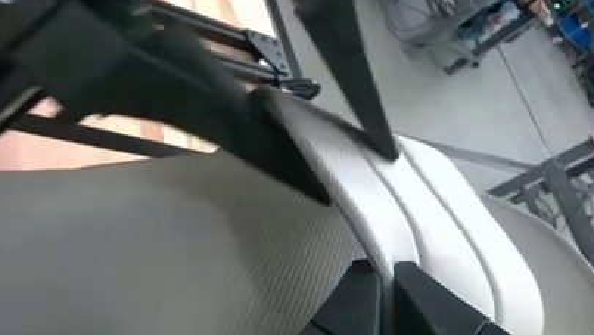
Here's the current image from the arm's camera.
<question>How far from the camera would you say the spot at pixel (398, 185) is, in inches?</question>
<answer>It's 4.9 inches away.</answer>
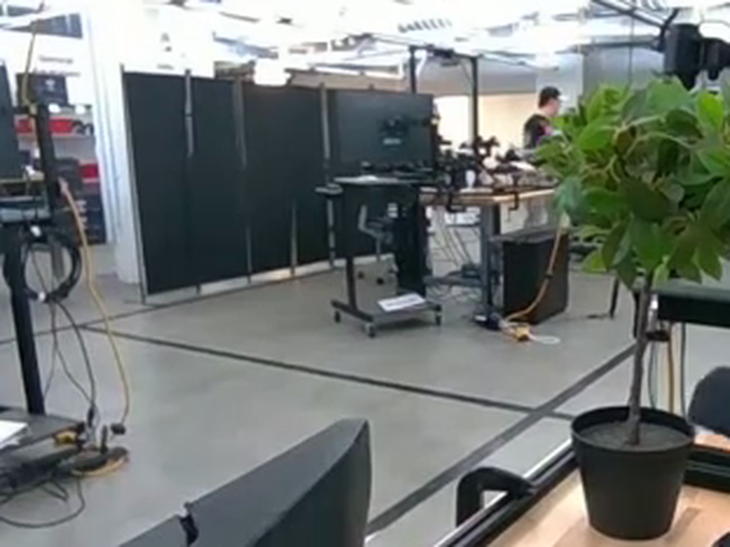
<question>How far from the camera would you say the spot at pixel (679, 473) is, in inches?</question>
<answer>It's 26.6 inches away.</answer>
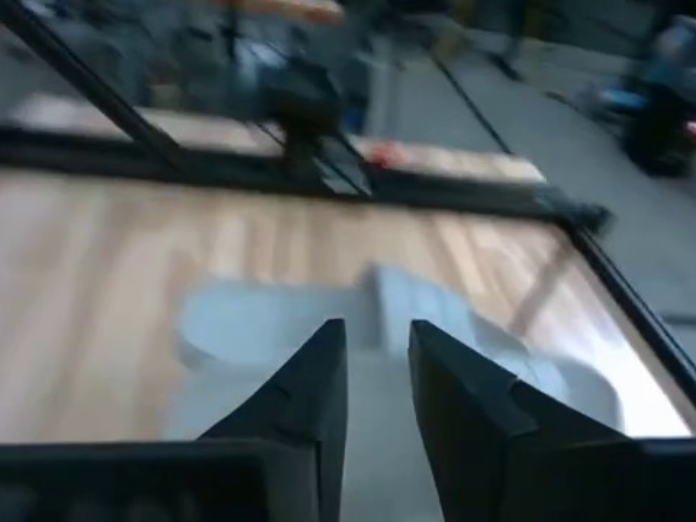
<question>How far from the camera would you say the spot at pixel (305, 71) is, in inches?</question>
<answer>It's 19.6 inches away.</answer>
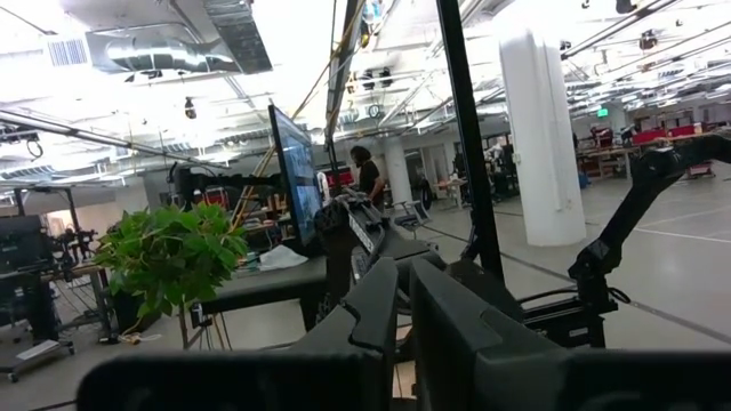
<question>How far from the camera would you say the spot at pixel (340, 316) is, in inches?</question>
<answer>It's 2.7 inches away.</answer>
